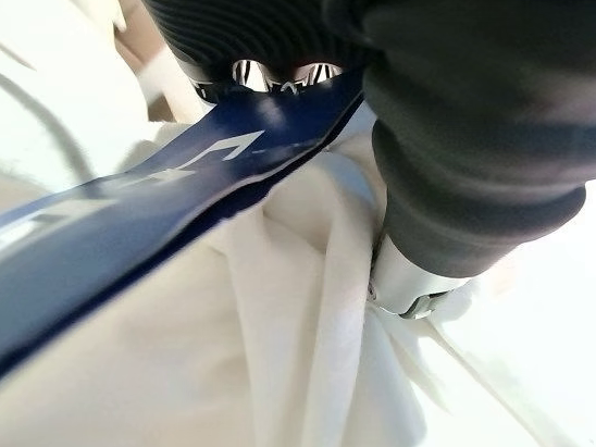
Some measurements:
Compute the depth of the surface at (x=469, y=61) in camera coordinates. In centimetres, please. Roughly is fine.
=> 6
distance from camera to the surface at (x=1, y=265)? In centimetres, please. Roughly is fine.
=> 11
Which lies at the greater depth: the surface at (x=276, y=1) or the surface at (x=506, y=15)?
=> surface at (x=276, y=1)
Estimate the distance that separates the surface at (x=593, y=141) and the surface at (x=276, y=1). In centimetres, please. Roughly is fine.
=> 10
